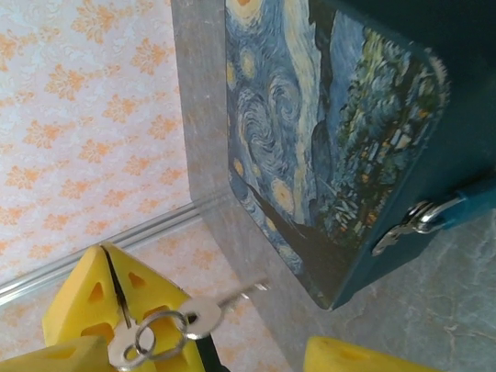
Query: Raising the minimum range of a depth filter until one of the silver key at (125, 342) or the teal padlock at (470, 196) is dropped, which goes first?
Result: the silver key
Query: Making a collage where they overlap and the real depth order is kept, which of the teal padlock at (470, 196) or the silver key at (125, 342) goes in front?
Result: the silver key
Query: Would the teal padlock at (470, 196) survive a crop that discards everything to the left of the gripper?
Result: yes
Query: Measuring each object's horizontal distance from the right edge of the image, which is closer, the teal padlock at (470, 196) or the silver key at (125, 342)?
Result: the teal padlock
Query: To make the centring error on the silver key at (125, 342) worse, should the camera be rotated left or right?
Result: right
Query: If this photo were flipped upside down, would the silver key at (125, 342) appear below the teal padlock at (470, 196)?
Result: no
